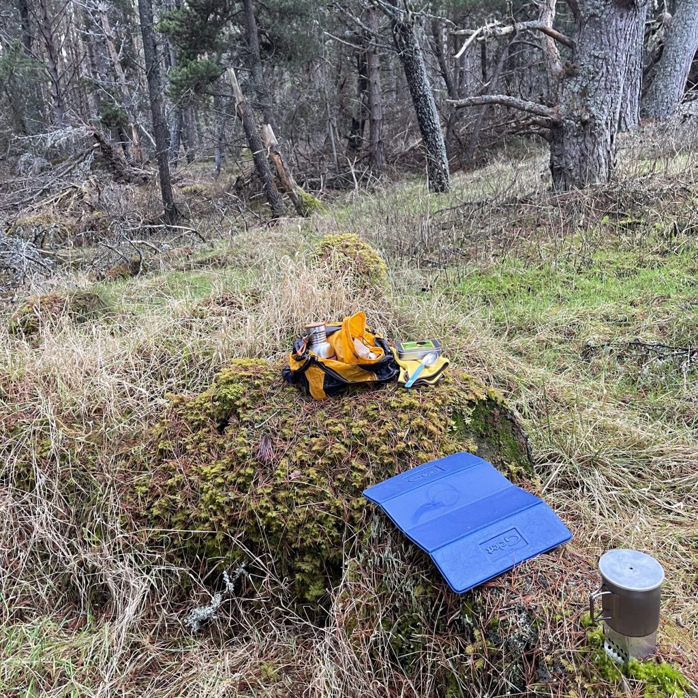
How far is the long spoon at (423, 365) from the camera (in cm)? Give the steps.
Edges: (437, 352), (404, 386)
Real size parallel to the image plane ≈ 22.5 cm
Size in pixels = √((437 − 404)² + (386 − 352)²) = 47 px
Focal length ≈ 520 px
Distance from the camera = focal length × real size / size in pixels = 520 × 22.5 / 47 = 248.9 cm
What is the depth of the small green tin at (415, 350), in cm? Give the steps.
Edges: (397, 351), (441, 349)
Real size parallel to the image plane ≈ 21.4 cm
Size in pixels = √((441 − 397)² + (351 − 349)²) = 44 px
Distance from the camera = focal length × real size / size in pixels = 520 × 21.4 / 44 = 252.9 cm
